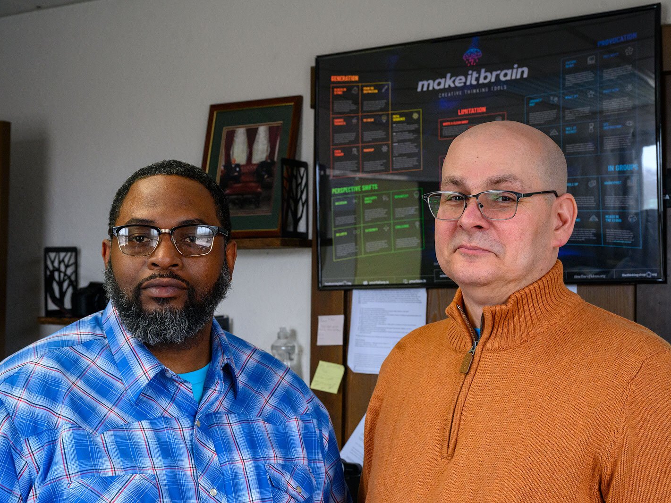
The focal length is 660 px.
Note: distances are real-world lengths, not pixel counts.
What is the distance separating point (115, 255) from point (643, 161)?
1.55 metres

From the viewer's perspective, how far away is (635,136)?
2016 millimetres

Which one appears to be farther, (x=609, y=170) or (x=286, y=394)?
(x=609, y=170)

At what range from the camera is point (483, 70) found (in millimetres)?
2281

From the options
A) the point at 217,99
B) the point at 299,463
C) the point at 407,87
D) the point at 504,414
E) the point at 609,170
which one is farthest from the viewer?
the point at 217,99

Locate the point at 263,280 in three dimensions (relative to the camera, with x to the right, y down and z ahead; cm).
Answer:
(-29, 12, 274)

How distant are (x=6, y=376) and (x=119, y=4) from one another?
2389mm

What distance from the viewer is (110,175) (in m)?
3.09

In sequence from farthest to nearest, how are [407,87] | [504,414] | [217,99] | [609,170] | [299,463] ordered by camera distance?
[217,99] > [407,87] > [609,170] > [299,463] > [504,414]

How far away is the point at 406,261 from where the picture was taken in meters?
2.39

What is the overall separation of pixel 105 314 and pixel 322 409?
0.53 meters

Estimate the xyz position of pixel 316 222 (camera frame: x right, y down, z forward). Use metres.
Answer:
(-0.07, -0.11, 2.56)

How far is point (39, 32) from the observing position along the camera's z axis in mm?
3305

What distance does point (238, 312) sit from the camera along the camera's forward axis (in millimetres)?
2788

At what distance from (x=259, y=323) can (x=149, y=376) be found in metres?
1.46

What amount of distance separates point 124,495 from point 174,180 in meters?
0.61

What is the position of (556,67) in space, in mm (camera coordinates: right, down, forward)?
(720, -602, 2151)

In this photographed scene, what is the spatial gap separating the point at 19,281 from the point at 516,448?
287 centimetres

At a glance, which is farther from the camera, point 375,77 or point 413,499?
point 375,77

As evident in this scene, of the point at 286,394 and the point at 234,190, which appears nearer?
the point at 286,394

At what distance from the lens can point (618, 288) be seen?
2.07m

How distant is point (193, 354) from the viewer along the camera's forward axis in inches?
55.1

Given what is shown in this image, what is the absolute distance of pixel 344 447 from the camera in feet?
8.15
